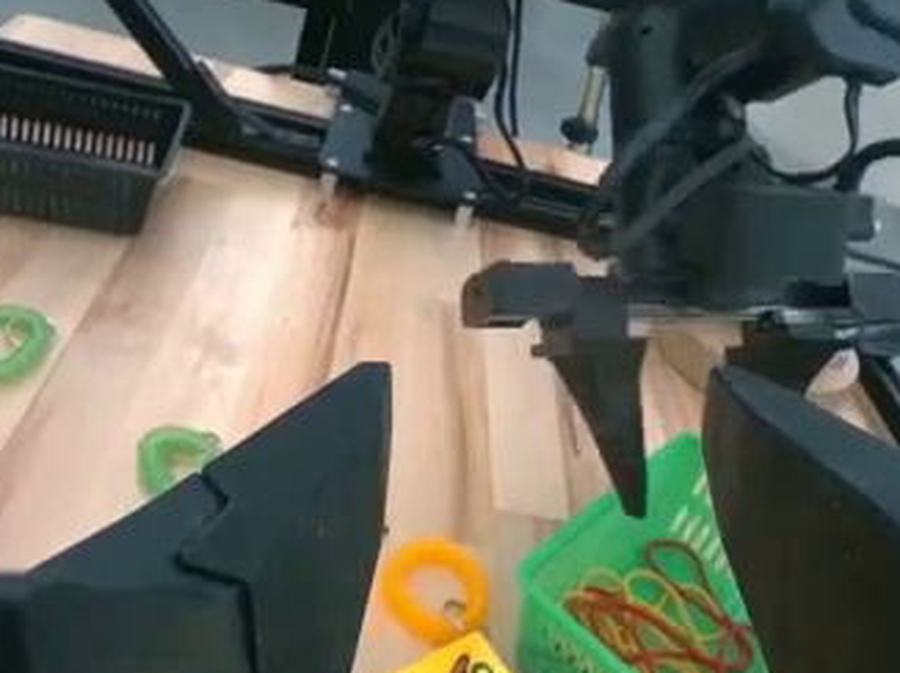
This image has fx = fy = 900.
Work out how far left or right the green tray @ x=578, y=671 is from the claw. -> 1.0 inches right
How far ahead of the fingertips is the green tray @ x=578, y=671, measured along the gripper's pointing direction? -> approximately 6.9 inches
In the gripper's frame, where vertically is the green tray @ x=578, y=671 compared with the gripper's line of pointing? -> 8.8 inches down
